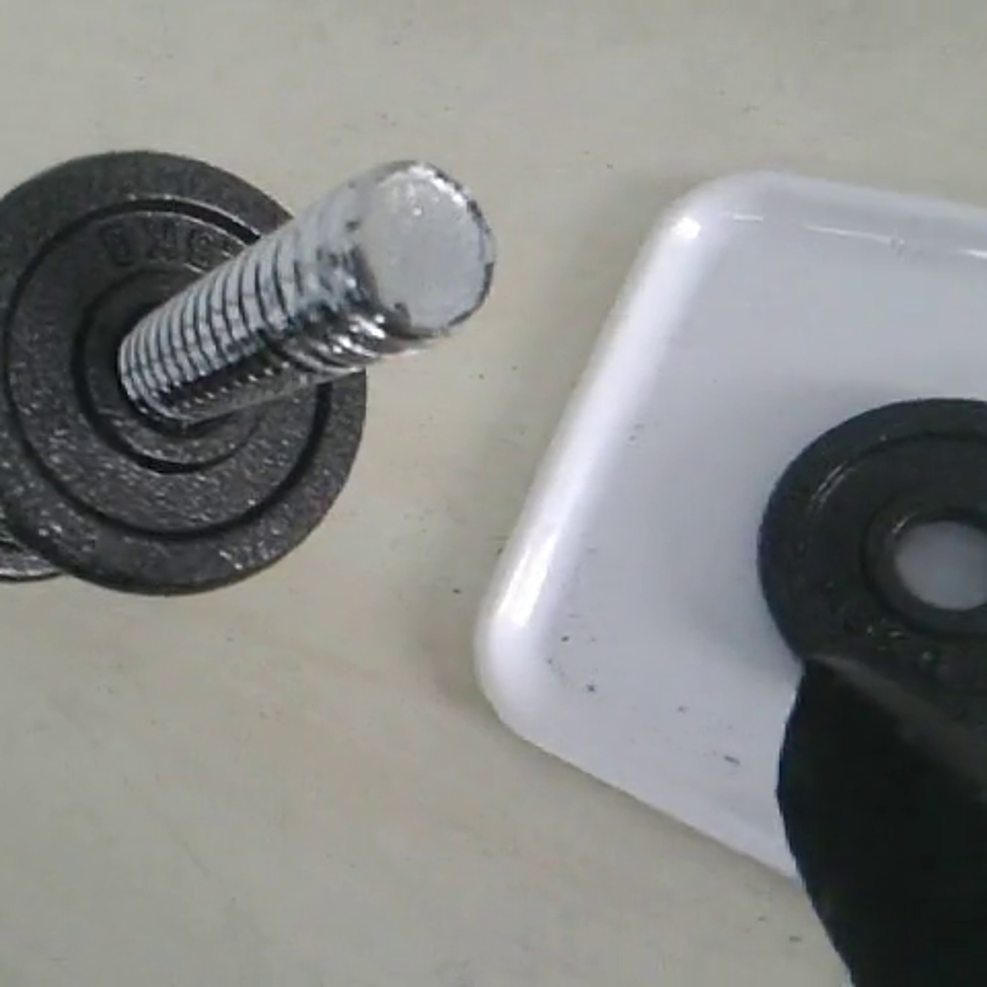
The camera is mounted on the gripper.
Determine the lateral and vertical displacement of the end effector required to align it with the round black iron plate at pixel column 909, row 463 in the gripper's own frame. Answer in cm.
right: 14.7 centimetres; down: 2.9 centimetres
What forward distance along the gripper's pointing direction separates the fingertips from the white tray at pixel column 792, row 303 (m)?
0.213 metres
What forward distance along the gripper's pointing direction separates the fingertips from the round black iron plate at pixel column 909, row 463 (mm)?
154 millimetres
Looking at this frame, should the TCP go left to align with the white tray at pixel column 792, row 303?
no
